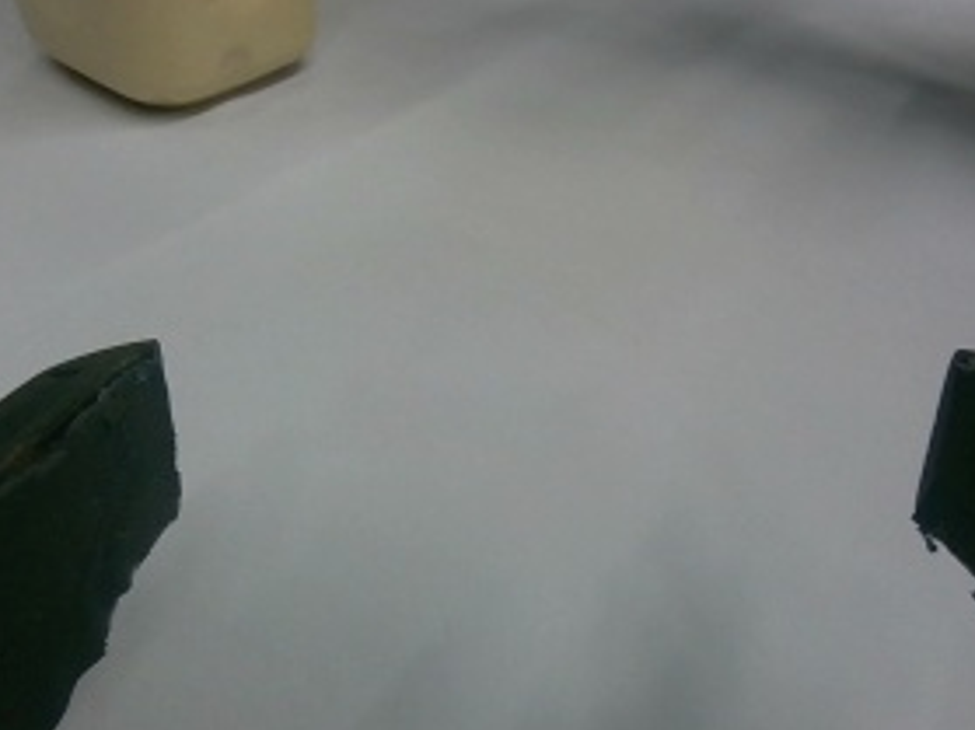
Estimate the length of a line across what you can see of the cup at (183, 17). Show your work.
Physical span: about 9.7 cm
Edge pixels: (22, 17), (312, 17)
Apparent span = 312 - 22 = 290 px
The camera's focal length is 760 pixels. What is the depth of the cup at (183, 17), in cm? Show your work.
Distance from the camera = focal length * physical span / apparent span = 760 * 9.7 / 290 = 25.4 cm
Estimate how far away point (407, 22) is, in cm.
33.8
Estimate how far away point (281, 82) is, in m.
0.286
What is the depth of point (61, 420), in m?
0.070
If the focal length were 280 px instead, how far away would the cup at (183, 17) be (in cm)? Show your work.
Distance from the camera = focal length * physical span / apparent span = 280 * 9.7 / 290 = 9.4 cm
